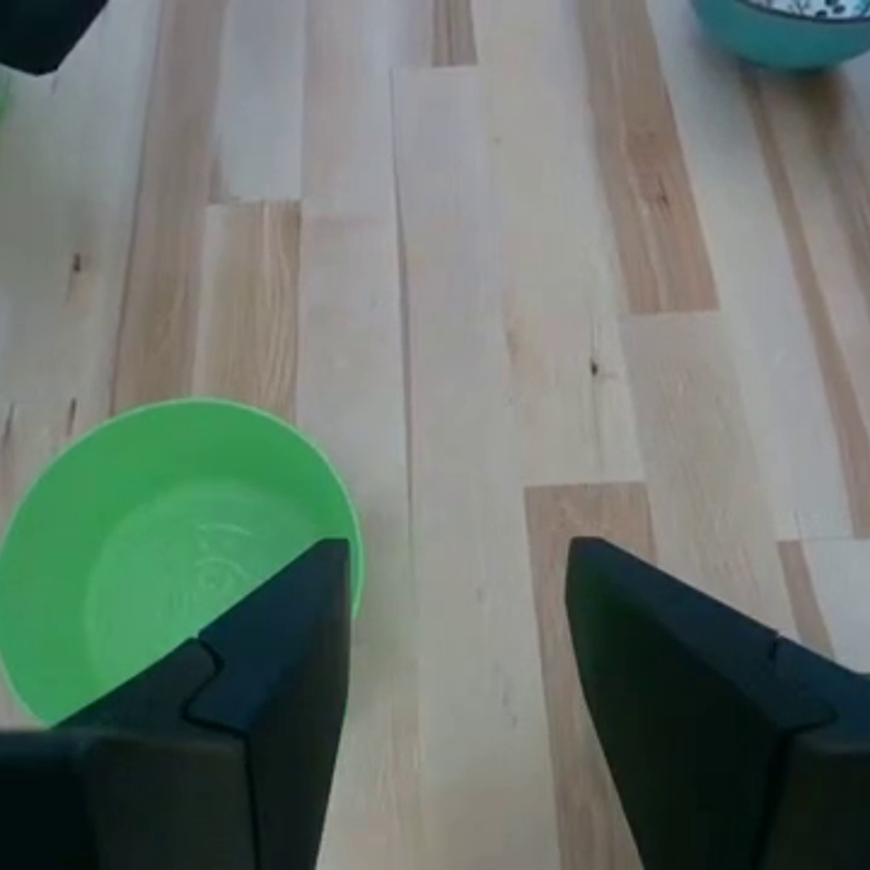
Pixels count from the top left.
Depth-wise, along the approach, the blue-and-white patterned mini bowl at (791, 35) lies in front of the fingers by 11 inches.
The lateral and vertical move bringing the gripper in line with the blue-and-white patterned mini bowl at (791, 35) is 6 inches right and 4 inches up.
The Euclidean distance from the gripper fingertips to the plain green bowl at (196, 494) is 8 inches.
